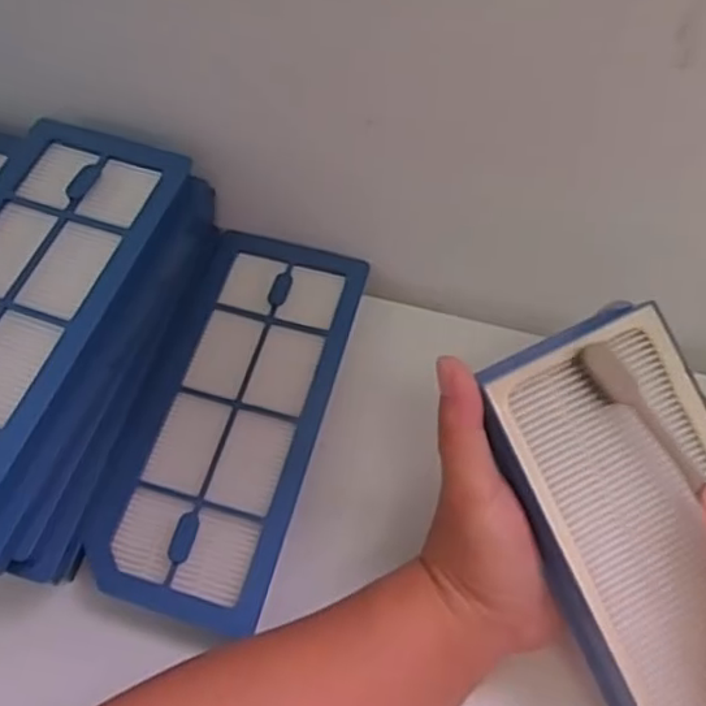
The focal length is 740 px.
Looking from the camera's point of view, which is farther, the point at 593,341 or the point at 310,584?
the point at 310,584

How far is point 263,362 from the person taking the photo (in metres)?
0.385

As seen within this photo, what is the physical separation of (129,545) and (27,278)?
0.130m

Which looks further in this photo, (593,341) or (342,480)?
(342,480)

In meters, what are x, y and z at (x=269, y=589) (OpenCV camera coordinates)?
(-0.039, 0.108, 0.343)

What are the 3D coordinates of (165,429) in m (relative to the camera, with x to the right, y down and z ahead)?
(-0.094, 0.038, 0.368)

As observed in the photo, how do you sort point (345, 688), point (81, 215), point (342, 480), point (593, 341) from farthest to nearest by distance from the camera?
point (342, 480)
point (81, 215)
point (593, 341)
point (345, 688)

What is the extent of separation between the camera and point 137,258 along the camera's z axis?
1.067 feet

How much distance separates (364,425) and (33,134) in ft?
0.733

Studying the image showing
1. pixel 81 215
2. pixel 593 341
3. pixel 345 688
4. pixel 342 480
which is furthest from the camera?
pixel 342 480

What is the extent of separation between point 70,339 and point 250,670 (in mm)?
147

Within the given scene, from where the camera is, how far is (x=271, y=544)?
1.133 ft

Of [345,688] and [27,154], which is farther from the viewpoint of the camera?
[27,154]

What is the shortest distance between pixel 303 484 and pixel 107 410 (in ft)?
0.337

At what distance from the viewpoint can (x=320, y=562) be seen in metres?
0.359

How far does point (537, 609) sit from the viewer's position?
0.295m

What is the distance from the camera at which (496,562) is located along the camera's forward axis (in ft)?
0.939

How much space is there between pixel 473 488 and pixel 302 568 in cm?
11.0

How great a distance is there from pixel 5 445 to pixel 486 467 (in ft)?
0.600

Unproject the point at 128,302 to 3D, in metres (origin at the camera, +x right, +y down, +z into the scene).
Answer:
(-0.101, -0.023, 0.325)

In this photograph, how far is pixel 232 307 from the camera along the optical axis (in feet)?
1.312

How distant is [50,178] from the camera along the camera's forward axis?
34.7cm

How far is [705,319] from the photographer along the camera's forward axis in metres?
0.393
